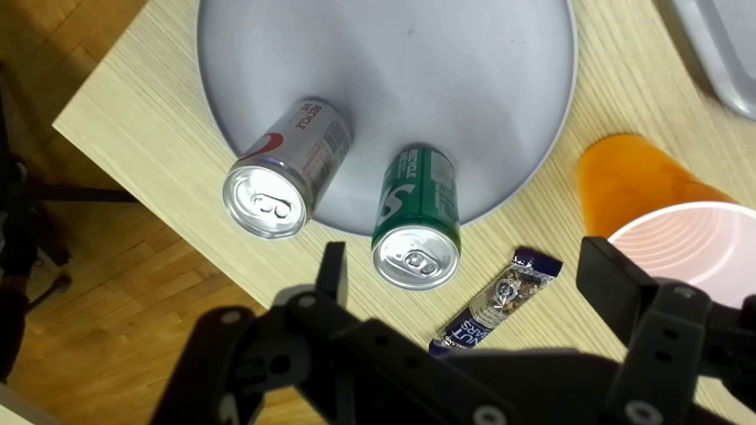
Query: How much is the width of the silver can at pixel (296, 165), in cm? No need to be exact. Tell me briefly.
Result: Looks like 5 cm.
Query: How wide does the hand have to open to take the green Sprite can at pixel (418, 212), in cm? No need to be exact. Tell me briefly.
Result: About 5 cm across.
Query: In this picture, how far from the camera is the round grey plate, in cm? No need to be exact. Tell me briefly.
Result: That's 30 cm.
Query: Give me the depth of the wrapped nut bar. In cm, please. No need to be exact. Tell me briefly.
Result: Looks like 39 cm.
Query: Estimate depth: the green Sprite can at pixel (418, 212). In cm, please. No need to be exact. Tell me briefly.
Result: Close to 26 cm.
